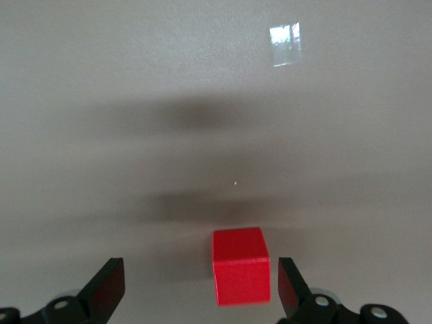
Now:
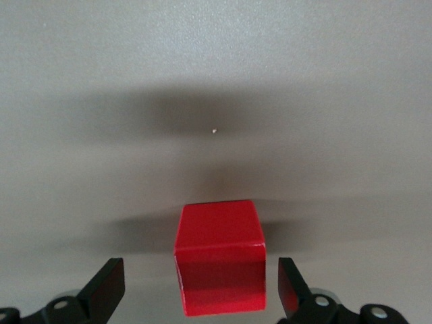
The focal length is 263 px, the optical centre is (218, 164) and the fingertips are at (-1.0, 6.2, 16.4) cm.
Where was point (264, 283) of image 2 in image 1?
[269, 285]
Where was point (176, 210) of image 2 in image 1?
[207, 234]
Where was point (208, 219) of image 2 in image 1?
[231, 242]
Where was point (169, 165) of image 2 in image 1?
[200, 200]
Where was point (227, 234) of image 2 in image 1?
[245, 252]
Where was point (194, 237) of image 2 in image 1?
[222, 254]
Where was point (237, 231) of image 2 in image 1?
[251, 250]
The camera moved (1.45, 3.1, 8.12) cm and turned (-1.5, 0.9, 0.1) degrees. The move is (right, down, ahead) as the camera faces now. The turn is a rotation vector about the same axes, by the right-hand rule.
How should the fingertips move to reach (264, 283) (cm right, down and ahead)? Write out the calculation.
Same point in image 1: (269, 285)
Lens distortion: small
With the camera's turn undone = (269, 285) rotated by (1.5, -0.9, -0.1) degrees = (264, 276)
Disparity in y = 276 - 283 = -7 px, too small to triangulate
Estimated depth ≈ 14.4 cm
Right of the camera = (x - centre x) · depth / focal length = (264 - 218) · 14.4 / 263 = 2.5 cm
Down from the camera = (y - centre y) · depth / focal length = (283 - 164) · 14.4 / 263 = 6.5 cm
From the fingertips = (right, down, depth) - fingertips = (2.5, 6.5, 14.4) - (-1.0, 6.2, 16.4) = (3.5, 0.3, -2.0) cm
Would the fingertips close on that exact spot? maybe
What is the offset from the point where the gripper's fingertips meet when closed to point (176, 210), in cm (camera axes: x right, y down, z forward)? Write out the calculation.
Same point in image 1: (207, 234)
Lens distortion: small
With the camera's turn undone = (207, 234) rotated by (1.5, -0.9, -0.1) degrees = (203, 227)
Disparity in x = 203 - 176 = 27 px
Pixels from centre = 203 - 218 = -15 px
Depth = (focal length · move right - pixels from centre · move ahead) / disparity = (263 · 1.45 - (-15) · 8.12) / 27 = (381.35 - (-121.8)) / 27 = 503.15 / 27 = 18.6 cm
Right of the camera = (x - centre x) · depth / focal length = (176 - 218) · 18.6 / 263 = -3.0 cm
Down from the camera = (y - centre y) · depth / focal length = (210 - 164) · 18.6 / 263 = 3.3 cm
From the fingertips = (right, down, depth) - fingertips = (-3.0, 3.3, 18.6) - (-1.0, 6.2, 16.4) = (-2.0, -2.9, 2.2) cm
Would the fingertips close on that exact spot? no
